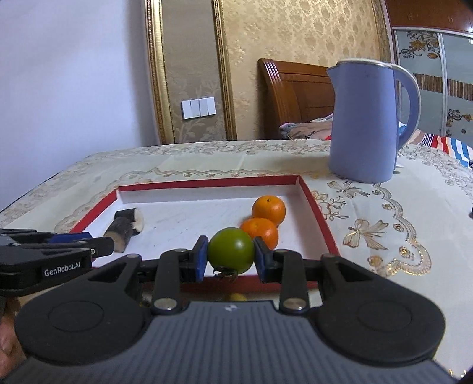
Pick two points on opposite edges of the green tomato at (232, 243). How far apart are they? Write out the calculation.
True size ≈ 2.5 cm
Endpoints: (227, 268), (236, 227)
Size in pixels = √((236 − 227)² + (268 − 227)²) = 42 px
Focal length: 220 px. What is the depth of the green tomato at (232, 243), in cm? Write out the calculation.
Distance from the camera = focal length × true size ÷ size in pixels = 220 × 2.5 ÷ 42 = 13.1 cm
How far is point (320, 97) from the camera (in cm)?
135.0
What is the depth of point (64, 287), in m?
0.052
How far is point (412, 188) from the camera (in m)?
0.315
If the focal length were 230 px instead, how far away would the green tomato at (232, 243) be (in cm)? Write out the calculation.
Distance from the camera = focal length × true size ÷ size in pixels = 230 × 2.5 ÷ 42 = 13.7 cm
